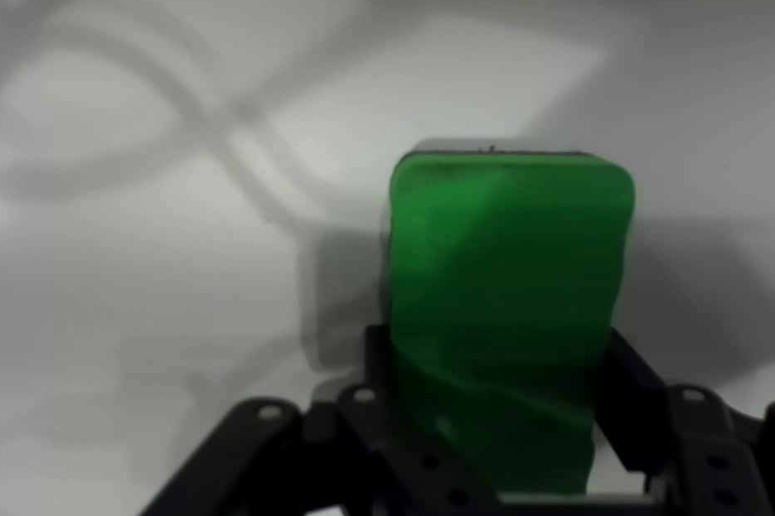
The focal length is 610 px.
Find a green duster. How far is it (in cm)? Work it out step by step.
Location: (509, 268)
Opposite edges: (384, 311), (610, 327)
Apparent size = sqrt((610 - 384)**2 + (327 - 311)**2) = 227 px
Real size ~ 5.4 cm
Depth = focal length * real size / apparent size = 610 * 5.4 / 227 = 14.5 cm
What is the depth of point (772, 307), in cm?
16.4
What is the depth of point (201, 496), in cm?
9.4
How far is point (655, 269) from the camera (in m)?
0.16
